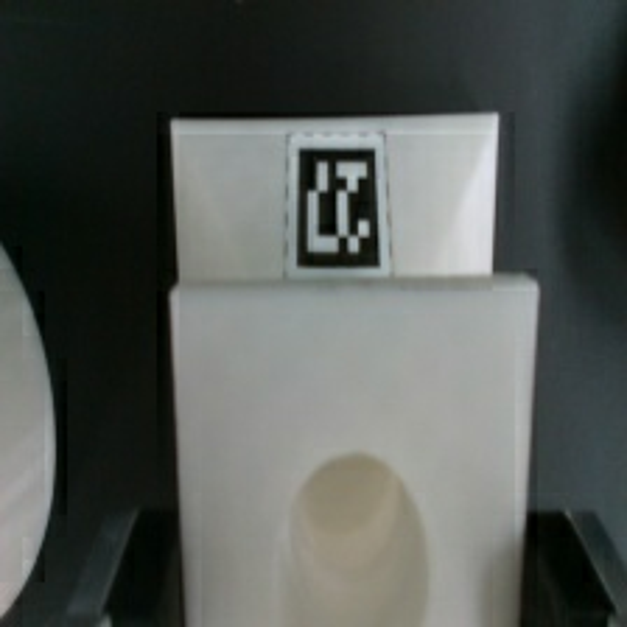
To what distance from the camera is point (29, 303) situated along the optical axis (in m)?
0.134

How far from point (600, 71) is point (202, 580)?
0.428ft

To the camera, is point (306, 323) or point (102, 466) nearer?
point (306, 323)

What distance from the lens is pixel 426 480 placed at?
68 millimetres

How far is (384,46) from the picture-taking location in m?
0.126

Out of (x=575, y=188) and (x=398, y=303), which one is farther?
(x=575, y=188)

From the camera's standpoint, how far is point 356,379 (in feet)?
0.217

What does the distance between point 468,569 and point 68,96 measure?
125mm

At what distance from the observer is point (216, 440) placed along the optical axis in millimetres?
67

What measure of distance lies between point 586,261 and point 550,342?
0.017 m

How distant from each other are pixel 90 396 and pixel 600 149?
0.159 meters

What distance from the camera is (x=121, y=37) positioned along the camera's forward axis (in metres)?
0.125

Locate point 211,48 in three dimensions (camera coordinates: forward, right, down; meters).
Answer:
(0.126, -0.030, -0.041)

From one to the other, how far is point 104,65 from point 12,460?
0.068m

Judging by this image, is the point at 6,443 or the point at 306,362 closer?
the point at 306,362

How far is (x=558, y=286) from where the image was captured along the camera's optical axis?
13.5cm

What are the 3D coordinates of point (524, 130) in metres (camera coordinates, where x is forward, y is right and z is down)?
(0.129, 0.060, -0.029)

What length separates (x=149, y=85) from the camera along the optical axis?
0.127 m

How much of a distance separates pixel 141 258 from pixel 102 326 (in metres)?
0.017

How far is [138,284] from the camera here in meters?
0.133

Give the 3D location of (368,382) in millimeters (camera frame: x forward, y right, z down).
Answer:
(66, 8, 6)
